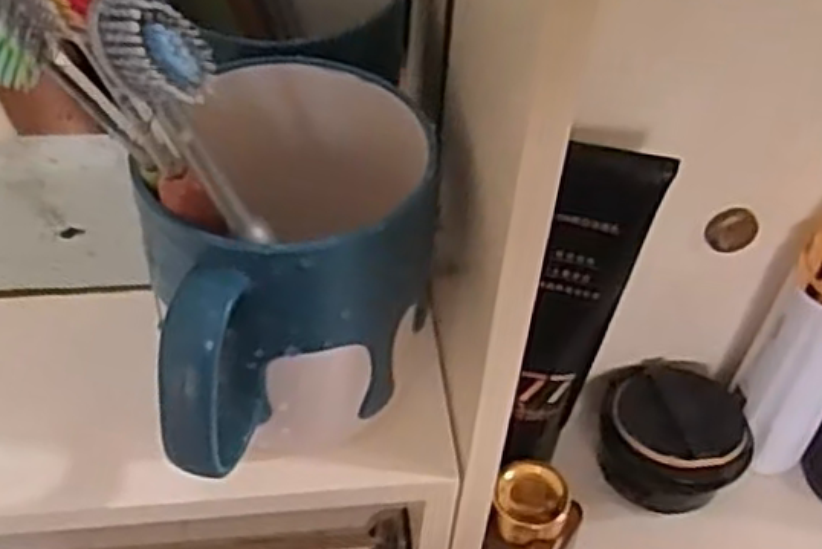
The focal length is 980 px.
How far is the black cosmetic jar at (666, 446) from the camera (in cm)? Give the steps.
Edges: (597, 440), (753, 440)
Real size: about 6.6 cm
Size in the image = 753 - 597 = 156 px
Distance = focal length * real size / size in the image = 980 * 6.6 / 156 = 41.5 cm
